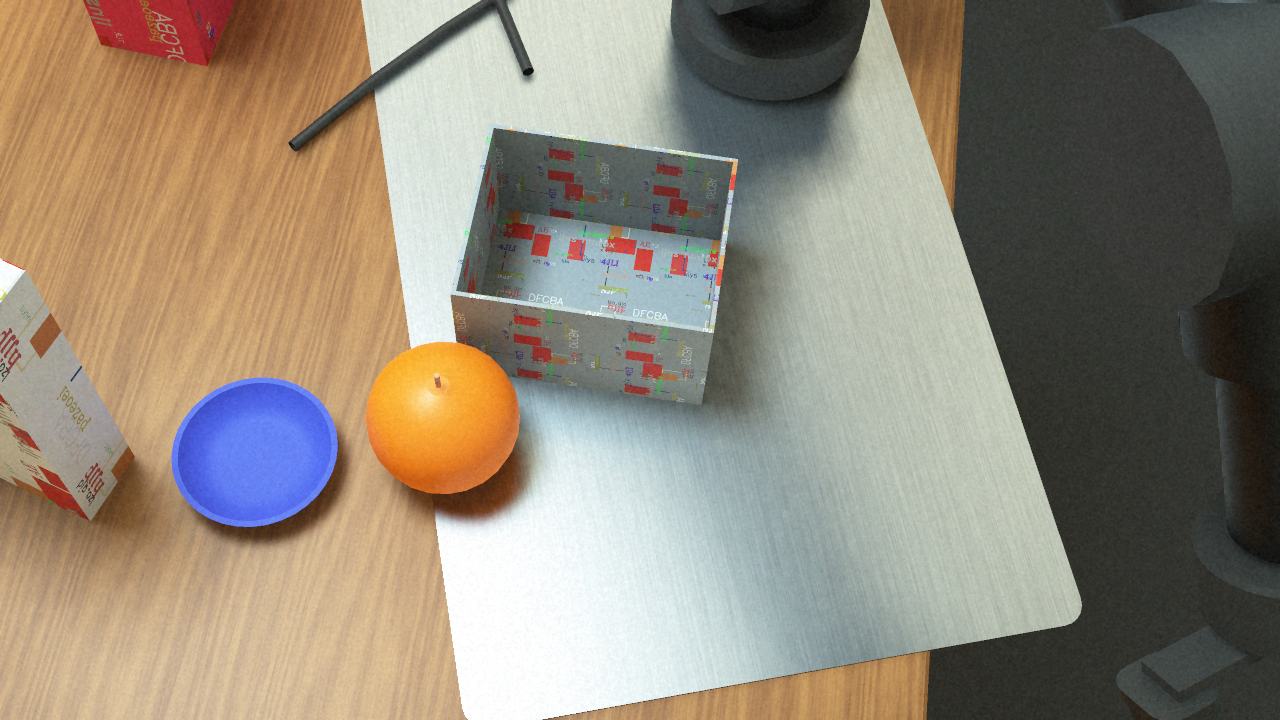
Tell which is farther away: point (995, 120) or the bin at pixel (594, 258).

Point (995, 120).

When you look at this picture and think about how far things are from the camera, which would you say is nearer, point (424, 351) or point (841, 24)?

Point (424, 351).

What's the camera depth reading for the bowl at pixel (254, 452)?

769 millimeters.

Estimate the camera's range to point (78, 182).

842 millimeters.

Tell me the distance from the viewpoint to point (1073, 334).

1565 millimeters.

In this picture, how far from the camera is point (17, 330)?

626 millimeters.

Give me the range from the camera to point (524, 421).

786 millimeters.

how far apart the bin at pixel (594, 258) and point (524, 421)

99 millimeters.

